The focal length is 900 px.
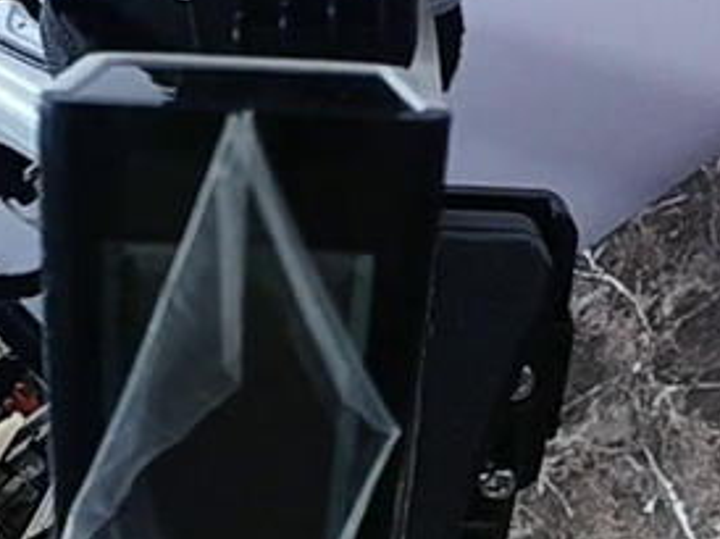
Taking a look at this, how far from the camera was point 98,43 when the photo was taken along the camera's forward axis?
0.722 ft

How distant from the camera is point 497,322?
14.0 centimetres

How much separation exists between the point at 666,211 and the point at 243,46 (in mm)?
614

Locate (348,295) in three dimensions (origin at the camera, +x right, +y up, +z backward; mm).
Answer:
(-1, -2, -67)

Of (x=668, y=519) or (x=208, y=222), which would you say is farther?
(x=668, y=519)

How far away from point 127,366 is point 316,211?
0.02 m

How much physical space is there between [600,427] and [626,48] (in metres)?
0.33

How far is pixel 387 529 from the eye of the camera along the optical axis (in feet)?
0.24

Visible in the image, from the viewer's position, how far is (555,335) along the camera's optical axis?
18.4cm

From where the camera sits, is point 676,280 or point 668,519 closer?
point 668,519

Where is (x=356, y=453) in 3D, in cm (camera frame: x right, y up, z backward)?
(0.0, -1.5, -7.1)

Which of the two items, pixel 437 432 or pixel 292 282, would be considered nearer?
pixel 292 282

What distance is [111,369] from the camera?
0.07 meters

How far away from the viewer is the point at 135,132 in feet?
0.20

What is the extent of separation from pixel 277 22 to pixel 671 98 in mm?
661

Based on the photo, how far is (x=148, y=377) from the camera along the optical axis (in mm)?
68

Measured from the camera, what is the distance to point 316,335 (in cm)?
6.7

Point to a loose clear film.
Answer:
(224, 372)
